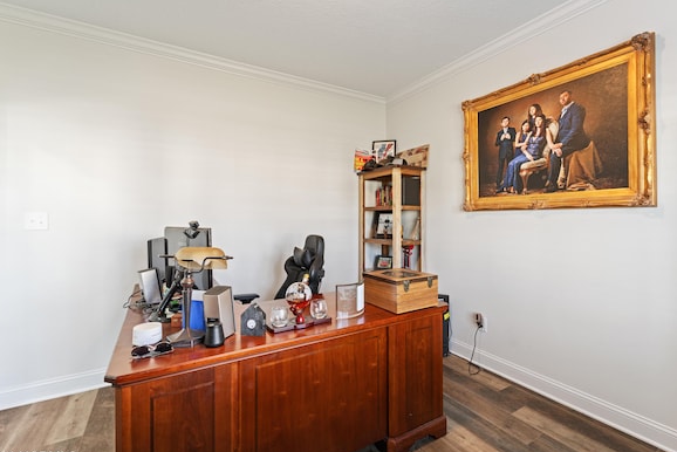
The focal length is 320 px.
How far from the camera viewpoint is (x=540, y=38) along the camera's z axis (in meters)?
2.20

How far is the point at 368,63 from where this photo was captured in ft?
9.34

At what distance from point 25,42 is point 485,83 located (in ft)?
10.8

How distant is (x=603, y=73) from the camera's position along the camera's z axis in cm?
186

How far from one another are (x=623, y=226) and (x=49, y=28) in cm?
388

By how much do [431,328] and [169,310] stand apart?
1366mm

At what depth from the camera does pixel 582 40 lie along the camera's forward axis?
1981 millimetres

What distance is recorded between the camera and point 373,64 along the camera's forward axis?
2867 millimetres

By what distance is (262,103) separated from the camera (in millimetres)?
3027

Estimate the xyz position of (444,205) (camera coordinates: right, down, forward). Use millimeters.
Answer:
(984, -189, 2958)

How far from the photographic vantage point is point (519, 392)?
2.23 meters

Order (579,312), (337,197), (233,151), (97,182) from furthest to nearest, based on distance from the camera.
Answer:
1. (337,197)
2. (233,151)
3. (97,182)
4. (579,312)

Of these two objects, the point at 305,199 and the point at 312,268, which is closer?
the point at 312,268

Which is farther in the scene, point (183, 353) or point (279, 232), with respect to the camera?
point (279, 232)

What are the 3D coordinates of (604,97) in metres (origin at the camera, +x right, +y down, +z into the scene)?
(1.57, -0.75, 1.86)

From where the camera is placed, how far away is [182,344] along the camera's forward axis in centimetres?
122

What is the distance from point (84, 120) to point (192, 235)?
145 cm

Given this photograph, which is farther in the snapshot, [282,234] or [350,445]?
[282,234]

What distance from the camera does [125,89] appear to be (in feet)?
8.20

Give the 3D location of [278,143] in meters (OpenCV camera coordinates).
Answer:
(-0.57, -0.78, 3.09)

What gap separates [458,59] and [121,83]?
106 inches

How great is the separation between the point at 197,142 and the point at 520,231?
2.66m

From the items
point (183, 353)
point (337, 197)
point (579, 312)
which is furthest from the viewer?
point (337, 197)
